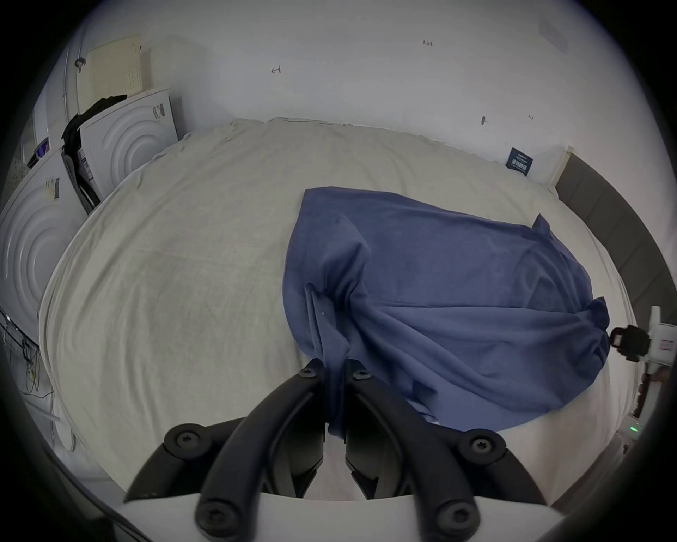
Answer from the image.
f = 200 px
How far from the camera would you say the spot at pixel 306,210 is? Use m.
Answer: 0.256 meters
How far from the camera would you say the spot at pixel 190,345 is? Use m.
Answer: 0.145 meters
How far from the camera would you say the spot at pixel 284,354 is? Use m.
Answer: 0.153 meters
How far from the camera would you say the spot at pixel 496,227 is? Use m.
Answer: 0.265 meters
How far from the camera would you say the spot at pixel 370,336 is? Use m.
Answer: 0.156 meters
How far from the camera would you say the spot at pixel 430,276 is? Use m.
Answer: 0.204 meters
